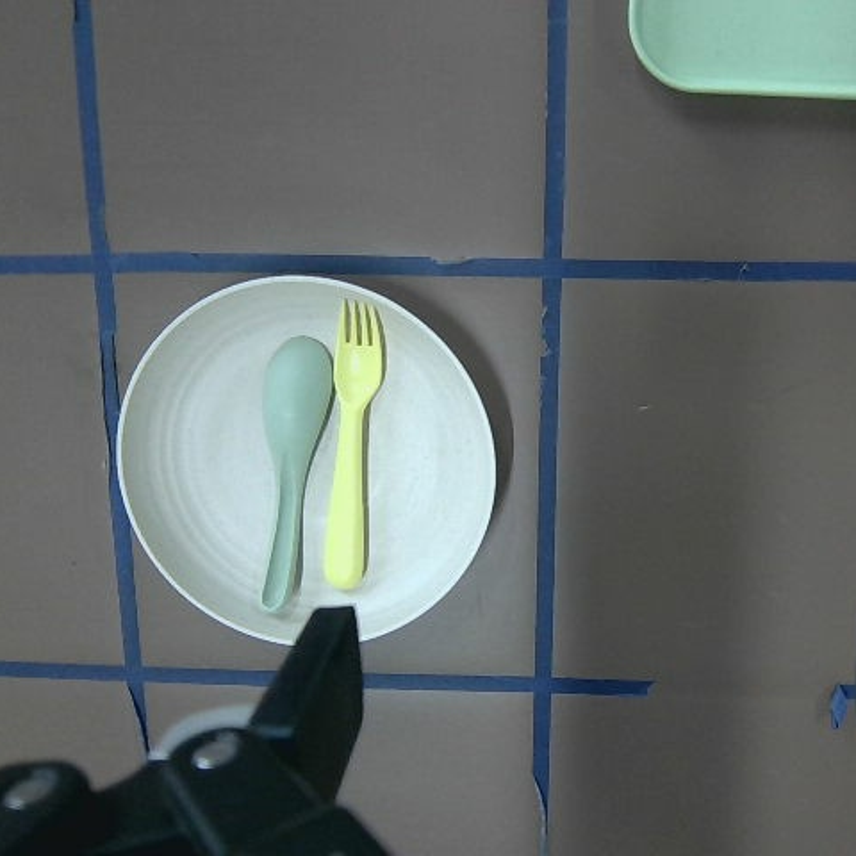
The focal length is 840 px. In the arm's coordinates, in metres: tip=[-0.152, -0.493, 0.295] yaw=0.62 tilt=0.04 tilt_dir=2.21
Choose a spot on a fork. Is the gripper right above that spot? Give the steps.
Fork: pixel (346, 444)
Spot straight below the gripper: (582, 408)
Offset right in the picture ≈ -0.124 m
Offset up in the picture ≈ -0.015 m
Picture right, in the arm's axes = (cos(yaw), sin(yaw)) = (cos(0.62), sin(0.62)) = (0.814, 0.581)
Picture up, in the arm's axes = (-sin(yaw), cos(yaw)) = (-0.581, 0.814)
Move = offset right × picture right + offset up × picture up = -0.124 × (0.814, 0.581) + (-0.015) × (-0.581, 0.814) = (-0.092, -0.084) m
Goal = tip + move = (-0.152, -0.493) + (-0.092, -0.084) = (-0.244, -0.577) m
Length of the move = √((-0.092)² + (-0.084)²) = 0.125 m
Lined up (within 0.02 m)? 0.125 ≥ 0.02, so no
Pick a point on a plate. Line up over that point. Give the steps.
Plate: pixel (195, 464)
Spot straight below the gripper: (582, 408)
Offset right in the picture ≈ -0.211 m
Offset up in the picture ≈ -0.027 m
Picture right, in the arm's axes = (cos(yaw), sin(yaw)) = (cos(0.62), sin(0.62)) = (0.814, 0.581)
Picture up, in the arm's axes = (-sin(yaw), cos(yaw)) = (-0.581, 0.814)
Move = offset right × picture right + offset up × picture up = -0.211 × (0.814, 0.581) + (-0.027) × (-0.581, 0.814) = (-0.156, -0.145) m
Goal = tip + move = (-0.152, -0.493) + (-0.156, -0.145) = (-0.308, -0.638) m
Length of the move = √((-0.156)² + (-0.145)²) = 0.213 m
Already lined up (within 0.02 m)? 0.213 ≥ 0.02, so no
